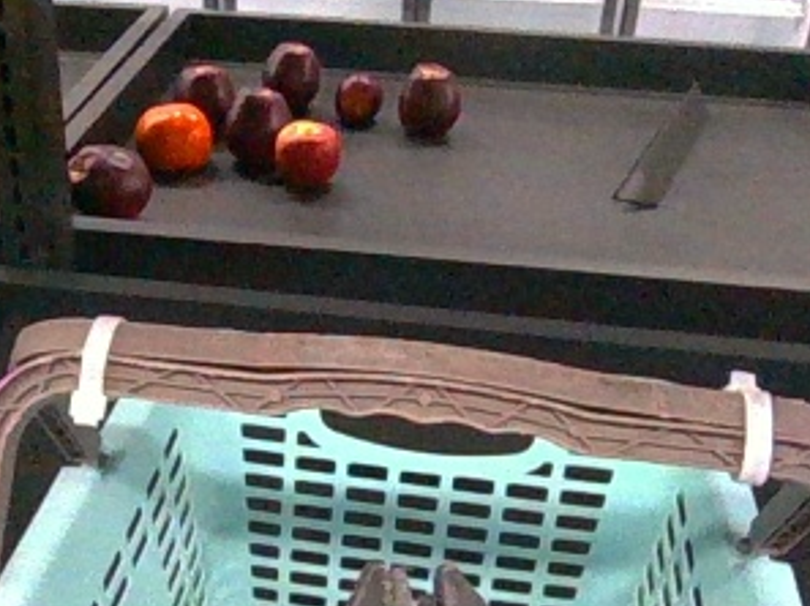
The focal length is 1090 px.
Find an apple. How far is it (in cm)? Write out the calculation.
Position in the image: (306, 148)
Edge pixels: (308, 121), (308, 189)
Size in pixels = 189 - 121 = 68 px
Actual size ≈ 7.5 cm
Distance = focal length * actual size / size in pixels = 1090 * 7.5 / 68 = 120.2 cm
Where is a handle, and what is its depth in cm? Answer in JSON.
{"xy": [593, 413], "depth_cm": 32.4}
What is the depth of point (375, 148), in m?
1.338
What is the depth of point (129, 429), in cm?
49.1
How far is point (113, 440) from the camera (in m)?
0.482
